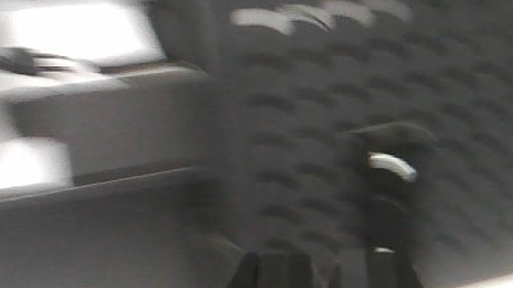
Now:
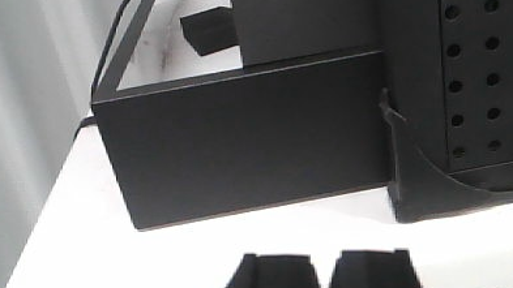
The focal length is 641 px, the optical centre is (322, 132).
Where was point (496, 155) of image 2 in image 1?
hidden
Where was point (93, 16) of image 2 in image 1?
out of view
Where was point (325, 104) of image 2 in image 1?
[143, 223]
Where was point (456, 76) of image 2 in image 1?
[274, 200]
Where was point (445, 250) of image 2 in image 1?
out of view
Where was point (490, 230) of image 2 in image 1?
out of view
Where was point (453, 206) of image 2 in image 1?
out of view
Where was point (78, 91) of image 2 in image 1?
out of view
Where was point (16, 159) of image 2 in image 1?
out of view
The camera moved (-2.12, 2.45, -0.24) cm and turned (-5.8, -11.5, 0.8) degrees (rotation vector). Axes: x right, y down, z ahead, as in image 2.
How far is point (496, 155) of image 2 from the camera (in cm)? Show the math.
Match in image 1: hidden, so can't triangulate
Estimated depth ~ 28.3 cm
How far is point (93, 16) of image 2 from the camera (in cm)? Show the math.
Match in image 1: out of view, so can't triangulate
Estimated depth ~ 95.3 cm
